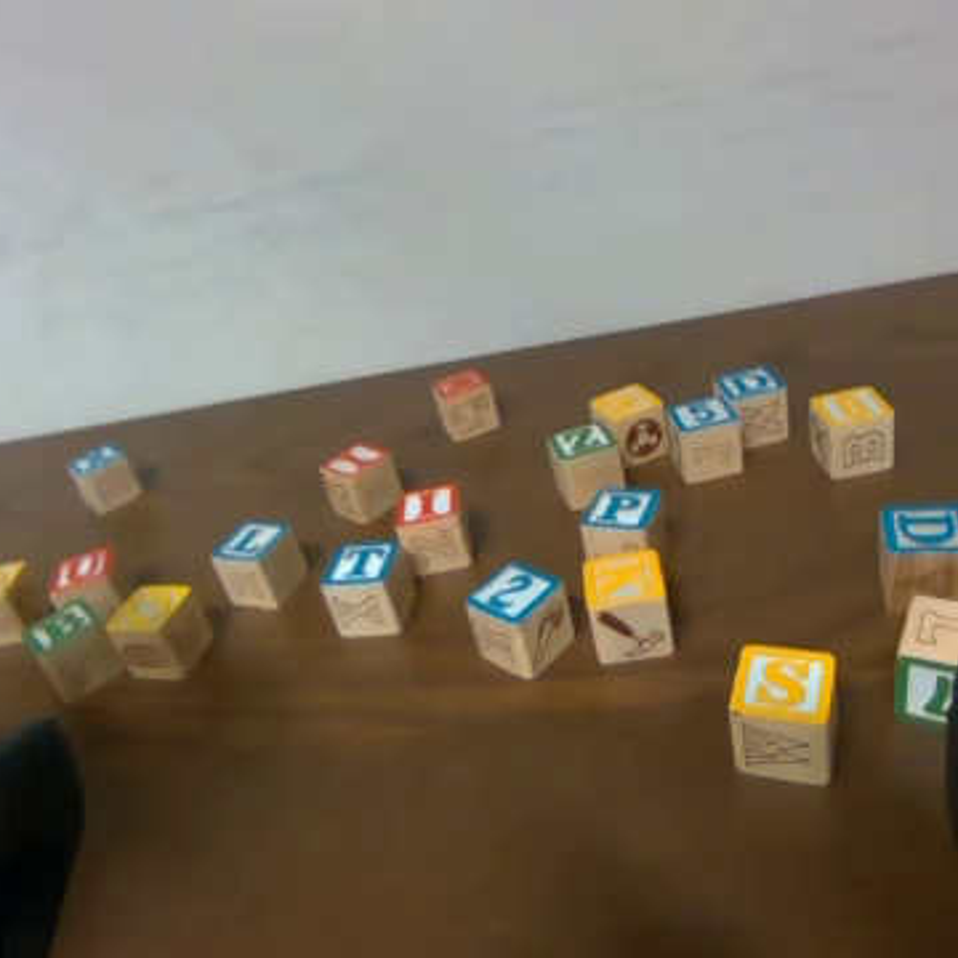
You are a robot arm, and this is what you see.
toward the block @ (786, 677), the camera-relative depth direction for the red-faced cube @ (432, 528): closer
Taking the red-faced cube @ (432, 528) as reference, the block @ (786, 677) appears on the right side in the photo.
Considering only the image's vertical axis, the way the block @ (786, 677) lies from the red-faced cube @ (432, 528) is down.
